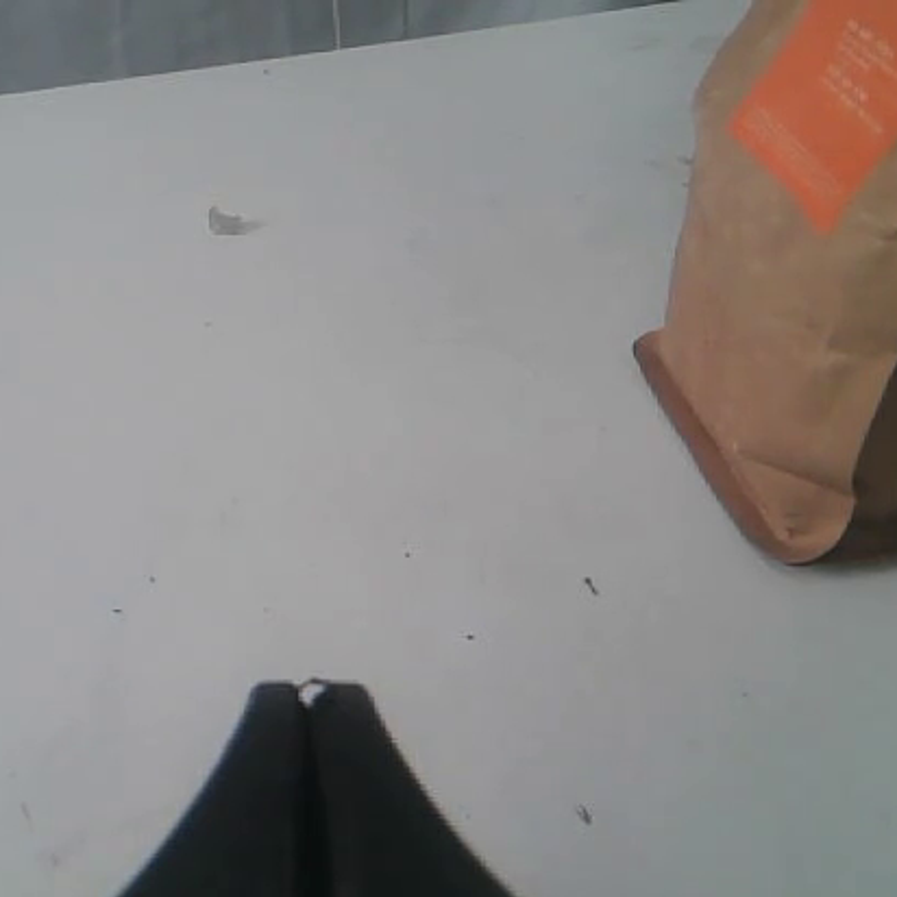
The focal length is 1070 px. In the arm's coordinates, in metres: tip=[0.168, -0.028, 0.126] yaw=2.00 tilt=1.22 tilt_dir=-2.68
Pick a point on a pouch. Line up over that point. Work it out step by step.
Pouch: pixel (832, 284)
Spot straight below the gripper: below the picture
Offset right in the picture ≈ 0.131 m
Offset up in the picture ≈ 0.170 m
Picture right, in the arm's axes = (cos(yaw), sin(yaw)) = (cos(2.00), sin(2.00)) = (-0.416, 0.909)
Picture up, in the arm's axes = (-sin(yaw), cos(yaw)) = (-0.909, -0.416)
Move = offset right × picture right + offset up × picture up = 0.131 × (-0.416, 0.909) + 0.170 × (-0.909, -0.416) = (-0.209, 0.048) m
New position = tip + move = (0.168, -0.028) + (-0.209, 0.048) = (-0.041, 0.020) m
Distance to move = √((-0.209)² + 0.048²) = 0.214 m
Lined up to begin with (within 0.02 m)? 0.214 ≥ 0.02, so no
